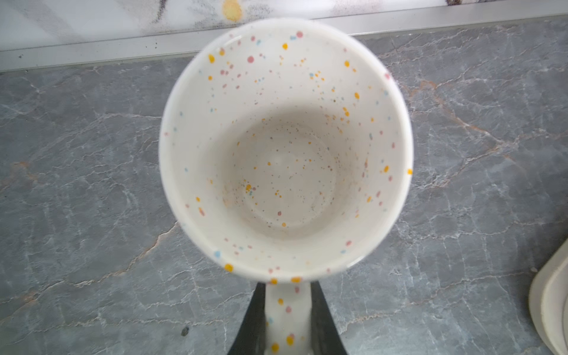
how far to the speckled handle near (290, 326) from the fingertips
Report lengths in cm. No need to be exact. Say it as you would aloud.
three centimetres

